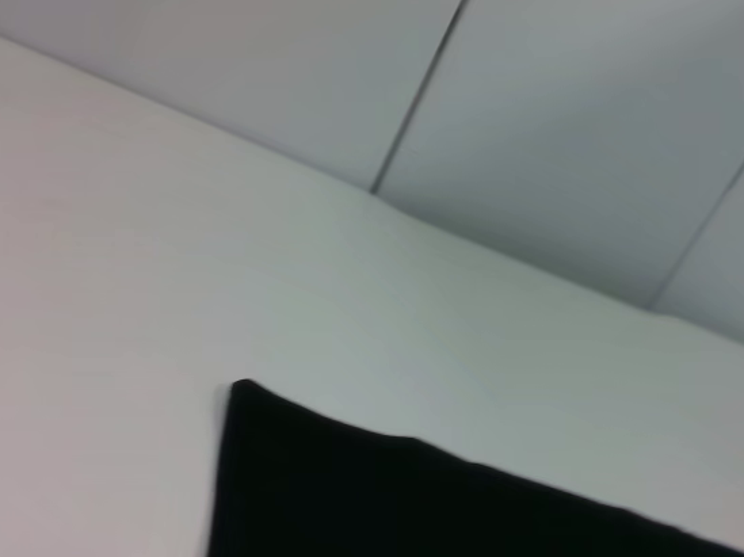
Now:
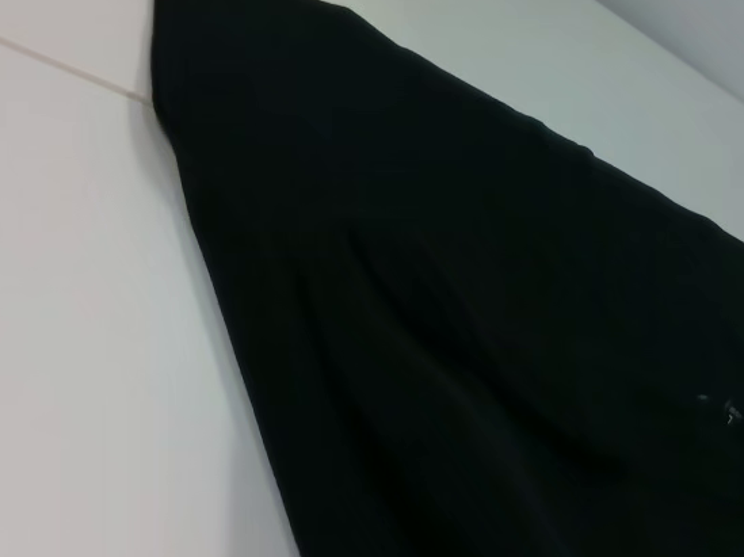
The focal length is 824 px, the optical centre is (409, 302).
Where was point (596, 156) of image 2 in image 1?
[699, 535]
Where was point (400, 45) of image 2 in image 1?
[466, 456]
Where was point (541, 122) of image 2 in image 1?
[629, 511]
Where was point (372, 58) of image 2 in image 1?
[434, 488]
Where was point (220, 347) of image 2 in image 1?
out of view
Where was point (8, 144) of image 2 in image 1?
out of view
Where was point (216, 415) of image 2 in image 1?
out of view
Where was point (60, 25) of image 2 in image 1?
out of view
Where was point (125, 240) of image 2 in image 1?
out of view
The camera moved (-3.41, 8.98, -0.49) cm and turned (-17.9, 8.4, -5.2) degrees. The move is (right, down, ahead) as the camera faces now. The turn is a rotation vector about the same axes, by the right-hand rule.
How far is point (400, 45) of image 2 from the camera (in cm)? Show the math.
Match in image 1: (466, 456)
Lens distortion: small
With the camera's turn undone = (466, 456) rotated by (17.9, -8.4, 5.2) degrees = (342, 195)
Shift in y = 195 - 45 = 150 px
Pixels from centre = 195 - 302 = -107 px
Depth = (focal length × move down - pixels from centre × move ahead) / shift = (824 × 8.98 - (-107) × (-0.49)) / 150 = (7399.52 - 52.43) / 150 = 7347.09 / 150 = 49.0 cm
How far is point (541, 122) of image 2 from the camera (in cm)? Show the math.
Match in image 1: (629, 511)
Lens distortion: small
With the camera's turn undone = (629, 511) rotated by (17.9, -8.4, 5.2) degrees = (491, 260)
Shift in y = 260 - 122 = 138 px
Pixels from centre = 260 - 302 = -42 px
Depth = (focal length × move down - pixels from centre × move ahead) / shift = (824 × 8.98 - (-42) × (-0.49)) / 138 = (7399.52 - 20.58) / 138 = 7378.94 / 138 = 53.5 cm
